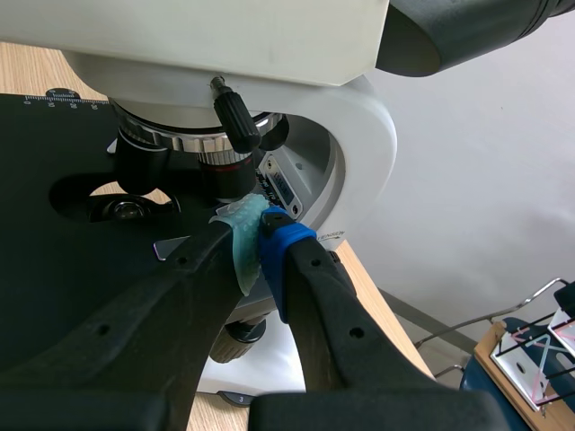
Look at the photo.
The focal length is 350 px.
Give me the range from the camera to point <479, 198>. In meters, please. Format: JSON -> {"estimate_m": 1.082}
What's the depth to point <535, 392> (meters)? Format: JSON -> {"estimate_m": 0.889}
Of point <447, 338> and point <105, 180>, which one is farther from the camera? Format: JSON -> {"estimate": "point <447, 338>"}
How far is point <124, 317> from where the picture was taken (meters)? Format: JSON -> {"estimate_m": 0.070}
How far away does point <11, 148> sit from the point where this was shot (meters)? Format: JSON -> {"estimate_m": 0.153}
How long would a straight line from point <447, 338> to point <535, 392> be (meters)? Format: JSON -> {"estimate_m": 0.596}
